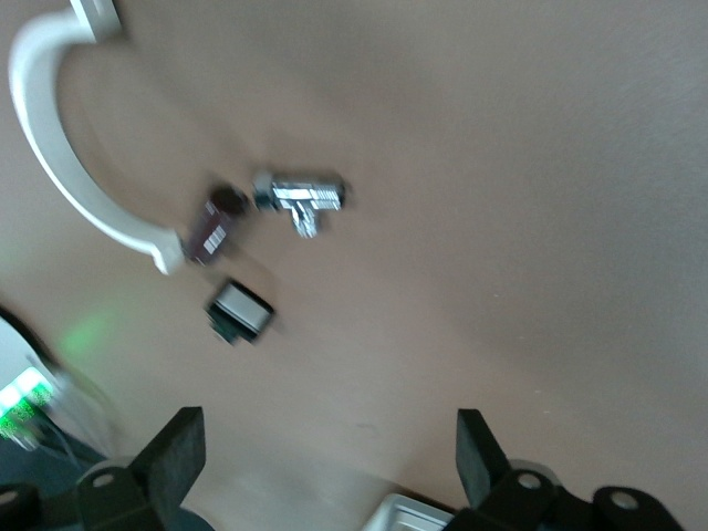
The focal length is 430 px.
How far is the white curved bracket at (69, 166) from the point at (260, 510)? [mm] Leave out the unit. 555
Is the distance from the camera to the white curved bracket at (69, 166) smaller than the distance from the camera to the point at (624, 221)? nope
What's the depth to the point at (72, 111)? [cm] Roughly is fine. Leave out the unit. 31
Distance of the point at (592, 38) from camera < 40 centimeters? yep
